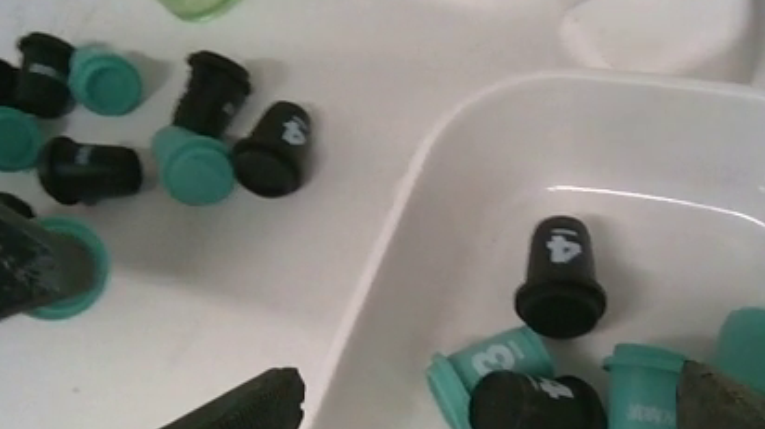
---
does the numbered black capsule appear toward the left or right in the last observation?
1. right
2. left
1
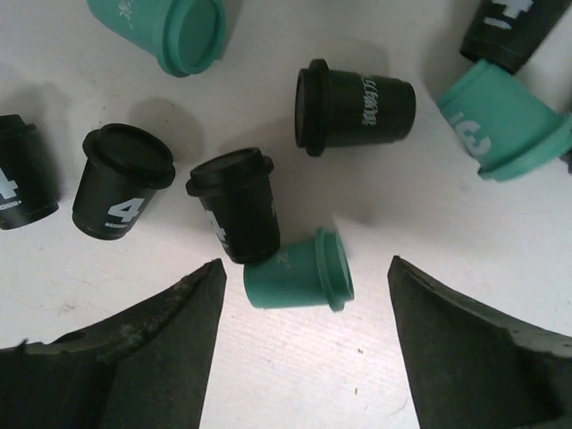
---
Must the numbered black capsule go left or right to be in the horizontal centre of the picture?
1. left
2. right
2
